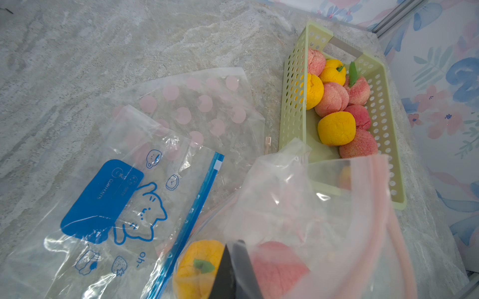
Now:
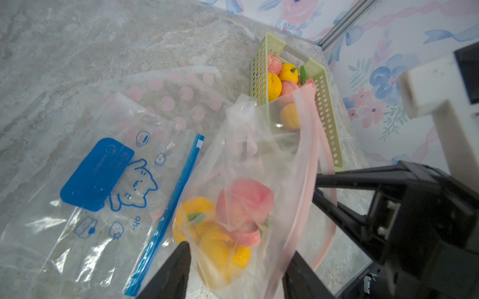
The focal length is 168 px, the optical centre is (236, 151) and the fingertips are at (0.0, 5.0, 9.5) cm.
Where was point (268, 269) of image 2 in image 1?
out of view
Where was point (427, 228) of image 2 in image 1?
out of view
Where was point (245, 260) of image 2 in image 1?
out of view
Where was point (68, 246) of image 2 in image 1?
[67, 283]
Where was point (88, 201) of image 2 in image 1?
[91, 232]
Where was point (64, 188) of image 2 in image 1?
[66, 218]
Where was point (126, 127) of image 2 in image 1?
[135, 145]
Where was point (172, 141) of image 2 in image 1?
[186, 160]
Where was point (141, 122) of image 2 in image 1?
[152, 139]
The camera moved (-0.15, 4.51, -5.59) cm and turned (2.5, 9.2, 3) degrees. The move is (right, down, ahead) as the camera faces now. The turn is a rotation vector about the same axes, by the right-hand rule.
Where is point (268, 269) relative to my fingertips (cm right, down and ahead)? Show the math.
In image 1: out of view, so can't triangulate
Depth ≈ 8.2 cm
Right of the camera ≈ 1.6 cm
Down from the camera ≈ 5.4 cm
Offset = (right, down, depth) − fingertips = (1.6, 5.4, 8.2) − (0.0, 5.0, 9.5) = (1.6, 0.4, -1.3) cm
Would closing now pinch that exact spot? yes
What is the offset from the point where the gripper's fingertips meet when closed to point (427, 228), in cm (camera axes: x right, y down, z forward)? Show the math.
In image 1: out of view, so can't triangulate
Depth ≈ 10.9 cm
Right of the camera ≈ 12.5 cm
Down from the camera ≈ 4.6 cm
Offset = (right, down, depth) − fingertips = (12.5, 4.6, 10.9) − (0.0, 5.0, 9.5) = (12.5, -0.4, 1.4) cm
Would closing now pinch that exact spot? no
